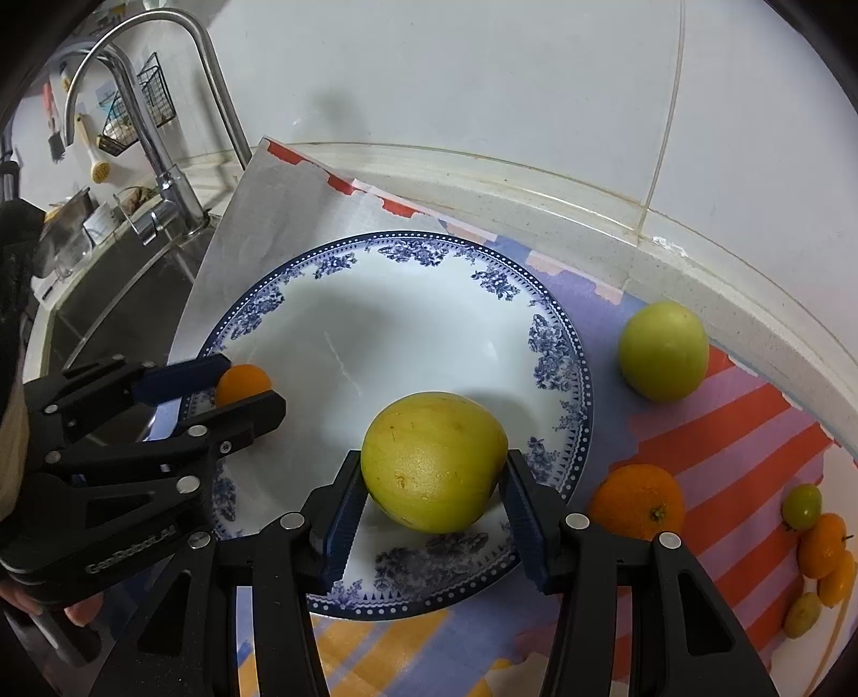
Q: What's the distance to the small orange seen at (638, 502) from the camera position (cm)?
A: 9 cm
Q: Give me the depth of the large green fruit seen at (433, 453). Answer in cm.
A: 9 cm
Q: I'm curious how wide the large green fruit seen at (433, 453) is. Answer in cm.
A: 4 cm
